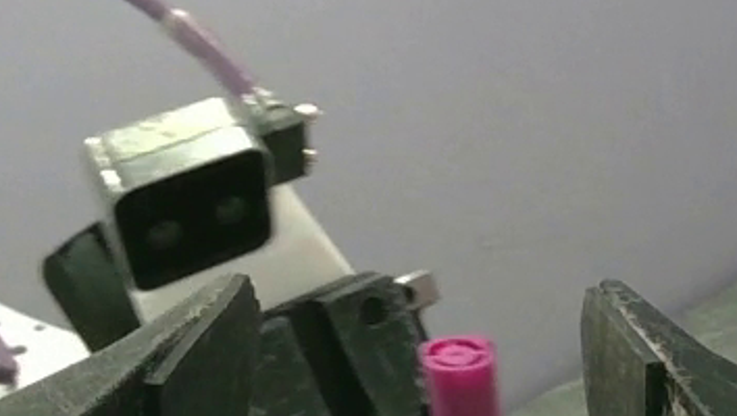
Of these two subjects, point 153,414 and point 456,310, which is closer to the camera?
point 153,414

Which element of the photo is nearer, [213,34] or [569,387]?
[213,34]

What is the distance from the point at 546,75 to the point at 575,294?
0.694 feet

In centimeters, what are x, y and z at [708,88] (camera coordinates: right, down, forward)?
(33.4, -11.7, 85.4)

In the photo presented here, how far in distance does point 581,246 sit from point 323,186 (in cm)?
25.4

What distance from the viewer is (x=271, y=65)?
78.0 centimetres

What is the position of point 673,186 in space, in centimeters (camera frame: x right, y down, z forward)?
(30.0, -2.2, 86.2)

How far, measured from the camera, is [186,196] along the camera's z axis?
0.234m

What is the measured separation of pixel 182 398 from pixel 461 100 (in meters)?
0.719

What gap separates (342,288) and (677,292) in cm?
70.5

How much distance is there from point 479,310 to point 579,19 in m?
0.287

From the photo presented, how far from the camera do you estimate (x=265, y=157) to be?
0.783 ft

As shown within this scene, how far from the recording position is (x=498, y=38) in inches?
31.89

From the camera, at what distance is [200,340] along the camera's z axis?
4.74 inches

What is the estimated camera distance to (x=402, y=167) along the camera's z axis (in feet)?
2.661

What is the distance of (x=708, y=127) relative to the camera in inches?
33.86

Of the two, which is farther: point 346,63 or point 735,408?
point 346,63

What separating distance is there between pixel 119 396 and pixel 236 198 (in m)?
0.147

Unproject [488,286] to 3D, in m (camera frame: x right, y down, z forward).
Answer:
(0.113, 0.072, 0.841)

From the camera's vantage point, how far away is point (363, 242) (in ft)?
2.672

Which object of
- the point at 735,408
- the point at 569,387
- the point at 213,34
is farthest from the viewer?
the point at 569,387

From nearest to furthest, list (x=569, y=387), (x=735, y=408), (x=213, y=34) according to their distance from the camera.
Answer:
(x=735, y=408)
(x=213, y=34)
(x=569, y=387)

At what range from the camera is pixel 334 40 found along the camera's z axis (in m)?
0.785
